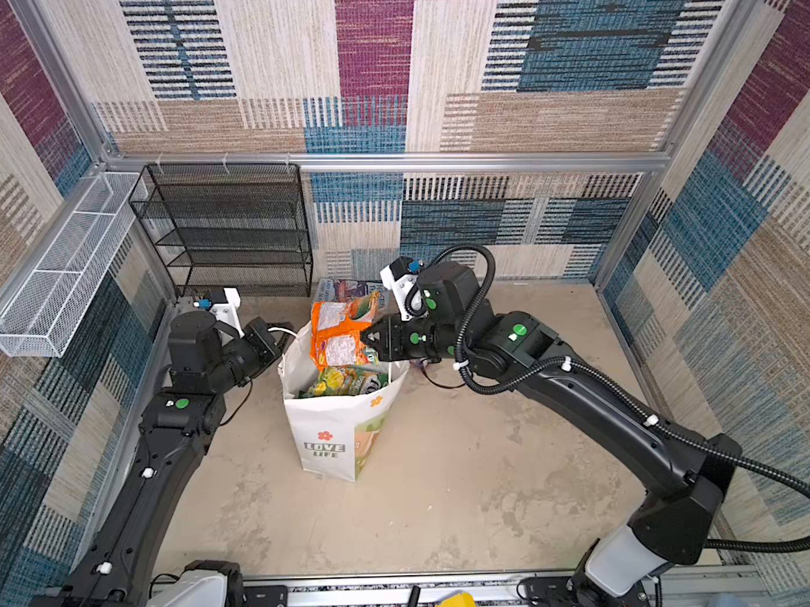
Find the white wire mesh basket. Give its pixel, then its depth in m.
(90, 231), 0.861 m
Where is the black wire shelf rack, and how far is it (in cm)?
(200, 211), 107.2 cm
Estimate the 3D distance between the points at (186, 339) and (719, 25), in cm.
106.0
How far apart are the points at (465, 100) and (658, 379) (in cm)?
77.3
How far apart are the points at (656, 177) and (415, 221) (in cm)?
55.1
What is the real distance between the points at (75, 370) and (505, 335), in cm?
80.2
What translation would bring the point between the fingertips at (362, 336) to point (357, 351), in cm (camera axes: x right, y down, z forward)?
-0.8, 2.4, 0.1
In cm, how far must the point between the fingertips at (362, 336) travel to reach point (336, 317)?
6.6
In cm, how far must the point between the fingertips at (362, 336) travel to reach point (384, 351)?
10.4
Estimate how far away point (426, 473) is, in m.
0.900
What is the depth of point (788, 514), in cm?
72.3
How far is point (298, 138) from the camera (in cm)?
95.0
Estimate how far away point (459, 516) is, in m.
0.847
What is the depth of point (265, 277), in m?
1.250
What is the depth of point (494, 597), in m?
0.767
